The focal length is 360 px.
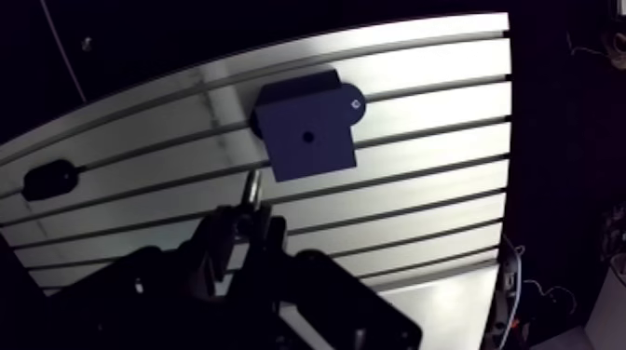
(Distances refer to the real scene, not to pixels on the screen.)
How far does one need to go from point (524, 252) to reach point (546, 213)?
28.0cm

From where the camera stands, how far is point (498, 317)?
1.719ft

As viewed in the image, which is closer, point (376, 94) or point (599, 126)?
point (376, 94)

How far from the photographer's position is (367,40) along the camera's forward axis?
325mm

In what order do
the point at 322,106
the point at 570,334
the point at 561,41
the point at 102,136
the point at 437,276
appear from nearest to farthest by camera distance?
the point at 322,106
the point at 102,136
the point at 437,276
the point at 561,41
the point at 570,334

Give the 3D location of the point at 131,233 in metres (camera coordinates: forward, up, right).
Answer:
(0.442, -0.066, -0.242)

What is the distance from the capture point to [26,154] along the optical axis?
378 millimetres

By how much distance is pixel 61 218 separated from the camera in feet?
1.412

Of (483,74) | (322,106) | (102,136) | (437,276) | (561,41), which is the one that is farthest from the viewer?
(561,41)

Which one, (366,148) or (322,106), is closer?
(322,106)

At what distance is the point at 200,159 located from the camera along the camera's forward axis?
388 mm

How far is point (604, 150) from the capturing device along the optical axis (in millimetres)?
1449

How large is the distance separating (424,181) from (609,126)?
5.840 feet

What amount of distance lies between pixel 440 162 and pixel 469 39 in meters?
0.145

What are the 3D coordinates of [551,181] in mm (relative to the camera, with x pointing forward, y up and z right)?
(1548, 14, 1264)

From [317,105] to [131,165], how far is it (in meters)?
0.245

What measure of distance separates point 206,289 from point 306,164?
0.640 ft

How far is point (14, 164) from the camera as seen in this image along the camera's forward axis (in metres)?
0.383

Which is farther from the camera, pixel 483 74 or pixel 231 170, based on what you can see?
pixel 231 170

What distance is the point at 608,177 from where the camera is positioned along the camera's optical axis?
1.529m

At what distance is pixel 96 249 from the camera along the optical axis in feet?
1.504

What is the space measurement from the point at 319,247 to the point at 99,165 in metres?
0.304

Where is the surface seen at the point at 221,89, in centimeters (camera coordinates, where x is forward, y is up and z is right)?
(34.7, 9.7, -8.9)
